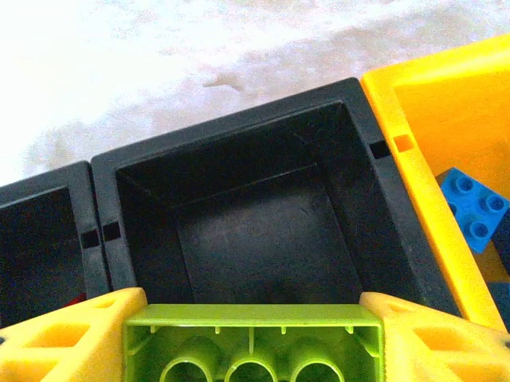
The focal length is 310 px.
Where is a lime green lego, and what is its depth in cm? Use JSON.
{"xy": [174, 342], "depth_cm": 7.9}
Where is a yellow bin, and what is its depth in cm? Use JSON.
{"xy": [441, 103], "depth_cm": 16.1}
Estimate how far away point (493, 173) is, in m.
0.195
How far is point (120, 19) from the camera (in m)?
0.245
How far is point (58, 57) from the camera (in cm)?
24.1
